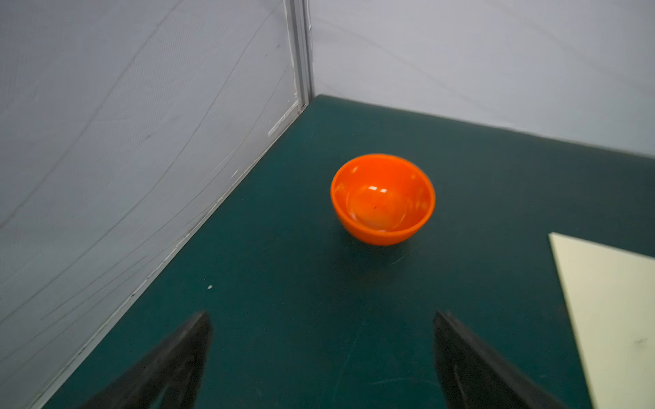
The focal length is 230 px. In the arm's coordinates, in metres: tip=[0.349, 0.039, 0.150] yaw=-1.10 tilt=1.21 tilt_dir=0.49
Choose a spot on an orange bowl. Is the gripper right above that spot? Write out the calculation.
Orange bowl: at (383, 198)
Going straight down, the gripper lands at: (332, 375)
Error right in the picture ≈ 0.070 m
Error up in the picture ≈ 0.173 m
Picture right, in the arm's axes = (cos(yaw), sin(yaw)) = (cos(-1.10), sin(-1.10)) = (0.454, -0.891)
Picture up, in the arm's axes = (-sin(yaw), cos(yaw)) = (0.891, 0.454)
Move = error right * picture right + error up * picture up = 0.070 * (0.454, -0.891) + 0.173 * (0.891, 0.454) = (0.186, 0.016) m
New position = tip + move = (0.349, 0.039) + (0.186, 0.016) = (0.535, 0.055) m
Length of the move = sqrt(0.186^2 + 0.016^2) = 0.187 m
Lined up (within 0.02 m)? 0.187 >= 0.02, so no
